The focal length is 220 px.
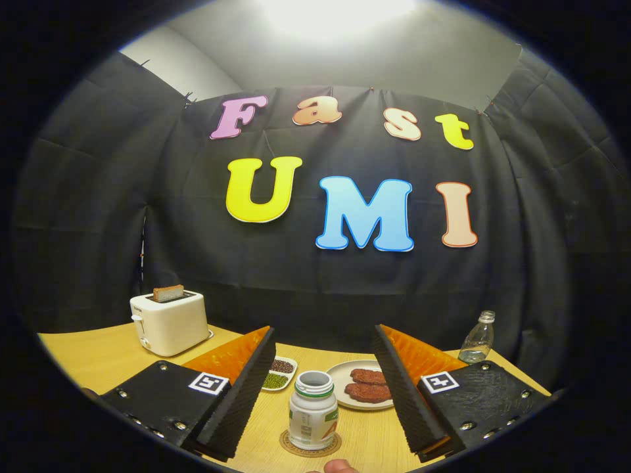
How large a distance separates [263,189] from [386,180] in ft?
1.501

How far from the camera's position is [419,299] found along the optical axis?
65.3cm

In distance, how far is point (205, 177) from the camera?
0.840 meters

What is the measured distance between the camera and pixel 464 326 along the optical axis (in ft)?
1.995

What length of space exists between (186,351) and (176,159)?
1.008 m

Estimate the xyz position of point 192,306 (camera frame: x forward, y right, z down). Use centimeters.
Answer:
(50.2, -34.7, 21.8)

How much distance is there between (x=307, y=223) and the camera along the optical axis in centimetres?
74.0

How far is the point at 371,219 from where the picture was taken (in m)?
0.704

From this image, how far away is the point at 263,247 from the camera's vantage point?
2.467ft

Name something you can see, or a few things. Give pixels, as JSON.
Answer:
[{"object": "coaster", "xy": [289, 447]}]

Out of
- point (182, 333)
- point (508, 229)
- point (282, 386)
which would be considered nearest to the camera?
point (282, 386)

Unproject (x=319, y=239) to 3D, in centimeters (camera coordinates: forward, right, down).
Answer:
(72.1, 1.2, 1.1)

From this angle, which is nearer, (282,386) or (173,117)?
(282,386)

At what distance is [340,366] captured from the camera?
42.6 centimetres

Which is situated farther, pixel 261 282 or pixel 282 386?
pixel 261 282

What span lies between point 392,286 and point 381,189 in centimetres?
38.4

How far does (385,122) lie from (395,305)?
2.716ft

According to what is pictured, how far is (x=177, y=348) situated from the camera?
0.402 m
